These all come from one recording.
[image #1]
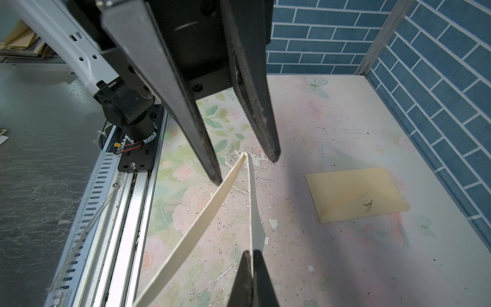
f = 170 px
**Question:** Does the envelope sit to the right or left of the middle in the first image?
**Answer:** right

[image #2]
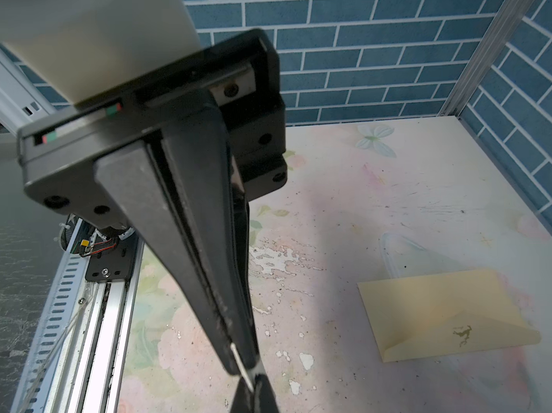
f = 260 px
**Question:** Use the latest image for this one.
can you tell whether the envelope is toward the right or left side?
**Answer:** right

